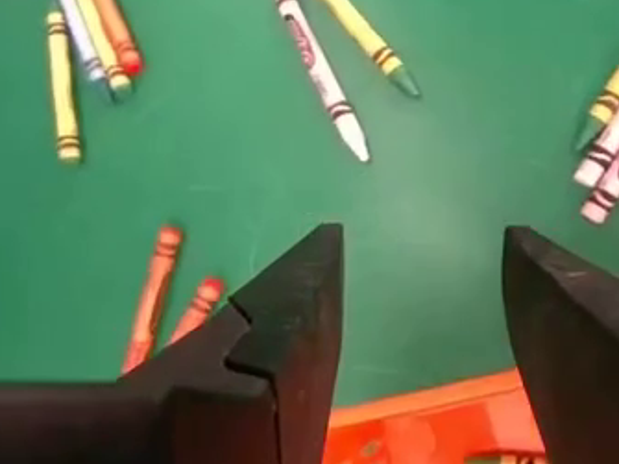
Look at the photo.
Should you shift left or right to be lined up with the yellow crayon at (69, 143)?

Left!

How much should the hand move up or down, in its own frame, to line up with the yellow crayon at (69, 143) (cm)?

Move 3.9 centimeters down.

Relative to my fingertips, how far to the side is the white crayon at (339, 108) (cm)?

Estimate: 2.8 centimeters to the left.

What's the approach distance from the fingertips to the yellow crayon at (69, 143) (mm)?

About 173 millimeters, forward only.

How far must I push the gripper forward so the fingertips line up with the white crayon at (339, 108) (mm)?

Still 148 millimeters.

